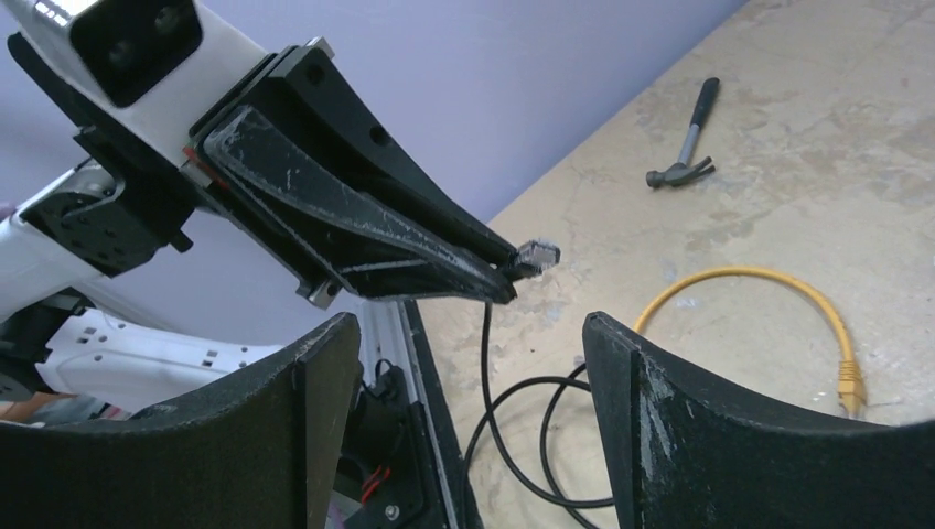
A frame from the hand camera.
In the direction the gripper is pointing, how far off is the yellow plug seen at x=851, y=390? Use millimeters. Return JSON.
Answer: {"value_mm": 59}
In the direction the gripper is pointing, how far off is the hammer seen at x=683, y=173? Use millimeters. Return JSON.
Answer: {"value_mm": 322}
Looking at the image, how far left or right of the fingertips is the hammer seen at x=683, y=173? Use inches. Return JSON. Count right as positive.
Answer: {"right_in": 8.4}
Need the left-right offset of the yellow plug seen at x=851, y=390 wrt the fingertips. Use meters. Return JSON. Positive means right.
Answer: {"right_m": 0.227}
